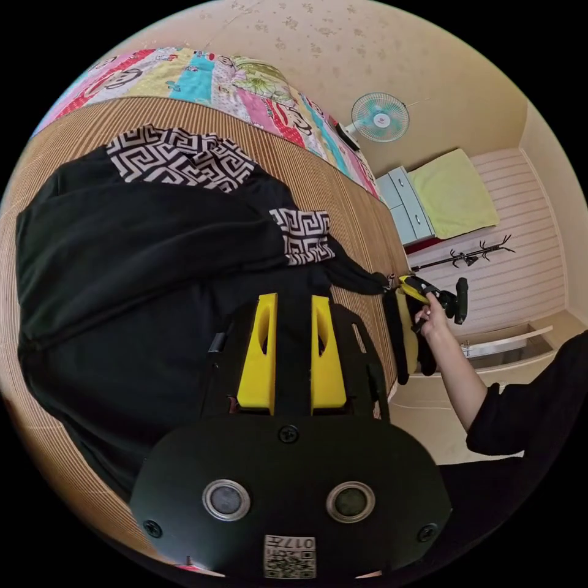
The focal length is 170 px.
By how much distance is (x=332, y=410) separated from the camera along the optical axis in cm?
6.0

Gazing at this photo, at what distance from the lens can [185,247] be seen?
0.14 meters

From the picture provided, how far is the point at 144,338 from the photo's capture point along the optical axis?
113 millimetres

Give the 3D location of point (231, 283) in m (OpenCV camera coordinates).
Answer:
(-0.073, -0.017, 0.182)

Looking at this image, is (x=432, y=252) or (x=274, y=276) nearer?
(x=274, y=276)

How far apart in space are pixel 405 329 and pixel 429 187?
1.96 m

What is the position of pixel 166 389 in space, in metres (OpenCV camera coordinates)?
(-0.118, 0.081, 0.116)

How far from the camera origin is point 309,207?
0.33 metres

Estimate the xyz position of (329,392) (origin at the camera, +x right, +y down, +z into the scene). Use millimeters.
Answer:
(13, 38, 65)

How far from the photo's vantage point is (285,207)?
252mm

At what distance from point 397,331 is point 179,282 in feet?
1.77

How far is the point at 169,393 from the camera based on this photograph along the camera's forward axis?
0.12m

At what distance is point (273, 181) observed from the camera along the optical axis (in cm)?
25.2

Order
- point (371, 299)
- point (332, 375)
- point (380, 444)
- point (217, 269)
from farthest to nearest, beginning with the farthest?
point (371, 299) → point (217, 269) → point (332, 375) → point (380, 444)

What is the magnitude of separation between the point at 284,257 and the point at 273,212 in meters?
0.07

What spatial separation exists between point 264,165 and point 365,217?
420 millimetres

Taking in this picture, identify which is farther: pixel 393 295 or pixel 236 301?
pixel 393 295

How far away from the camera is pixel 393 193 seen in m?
1.48

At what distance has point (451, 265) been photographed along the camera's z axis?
161.4 cm

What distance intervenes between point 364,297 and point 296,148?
43.2 cm

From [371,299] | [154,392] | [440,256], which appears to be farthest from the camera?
[440,256]

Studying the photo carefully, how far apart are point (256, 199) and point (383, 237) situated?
0.61m
